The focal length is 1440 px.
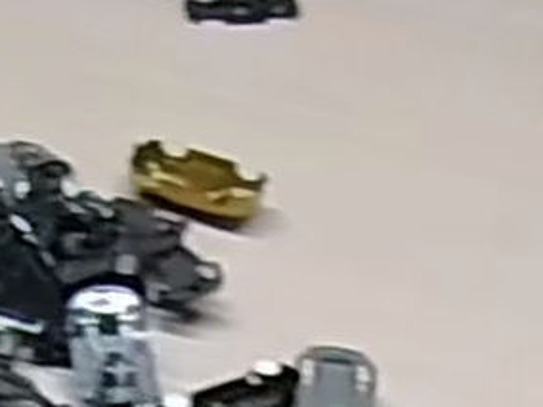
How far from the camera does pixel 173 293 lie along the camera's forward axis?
601 mm

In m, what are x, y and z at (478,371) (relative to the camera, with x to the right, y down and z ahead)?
(0.083, 0.068, 0.609)

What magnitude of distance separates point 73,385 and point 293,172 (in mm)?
175

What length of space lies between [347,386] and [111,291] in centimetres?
9.8

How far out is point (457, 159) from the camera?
715 millimetres

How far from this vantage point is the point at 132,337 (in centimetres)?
56.9

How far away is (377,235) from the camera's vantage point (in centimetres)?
66.0

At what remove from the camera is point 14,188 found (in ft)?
2.05

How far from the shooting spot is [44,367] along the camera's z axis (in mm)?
570

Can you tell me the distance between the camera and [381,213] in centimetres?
67.3

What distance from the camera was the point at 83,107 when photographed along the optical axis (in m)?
0.72

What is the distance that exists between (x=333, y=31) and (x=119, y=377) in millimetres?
317

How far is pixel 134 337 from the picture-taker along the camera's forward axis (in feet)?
1.87

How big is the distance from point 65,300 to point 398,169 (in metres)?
0.20

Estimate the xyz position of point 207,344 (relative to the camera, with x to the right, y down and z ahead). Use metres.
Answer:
(-0.026, 0.057, 0.592)

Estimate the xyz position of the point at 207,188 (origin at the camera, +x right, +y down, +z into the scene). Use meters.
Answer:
(-0.029, -0.007, 0.666)
